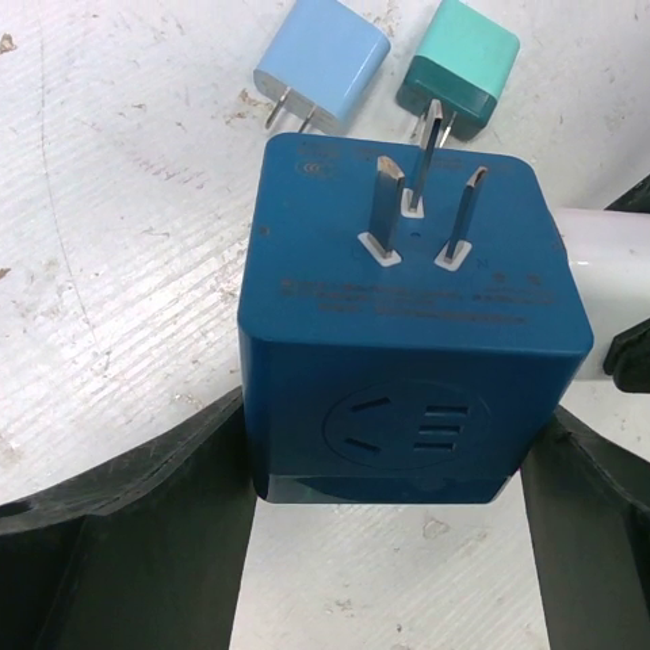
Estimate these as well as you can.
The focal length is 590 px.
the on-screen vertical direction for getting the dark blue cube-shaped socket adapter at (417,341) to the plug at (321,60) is up
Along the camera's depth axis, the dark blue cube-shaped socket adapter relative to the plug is closer.
